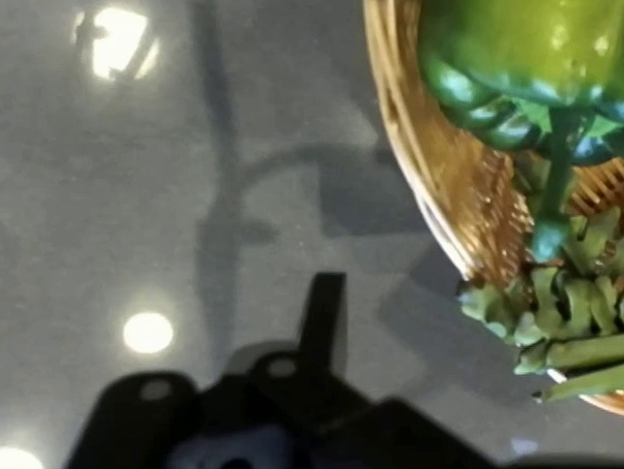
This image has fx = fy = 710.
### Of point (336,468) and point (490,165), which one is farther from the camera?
Point (490,165)

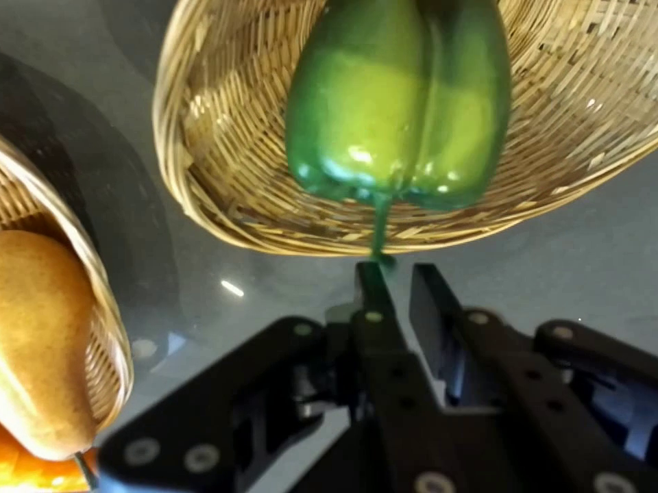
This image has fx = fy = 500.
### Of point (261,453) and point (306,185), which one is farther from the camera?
Point (306,185)

